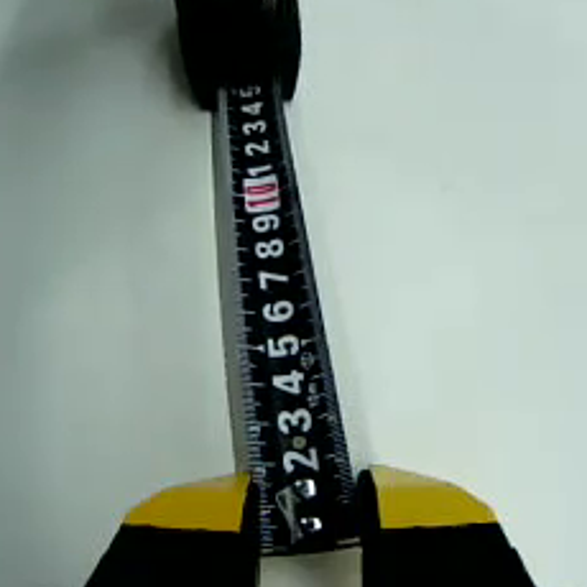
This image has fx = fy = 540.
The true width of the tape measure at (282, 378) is 2.6 cm.
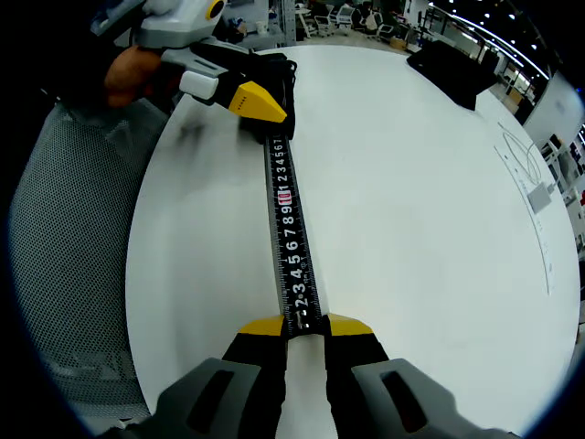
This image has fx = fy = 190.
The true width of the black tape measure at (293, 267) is 2.4 cm.
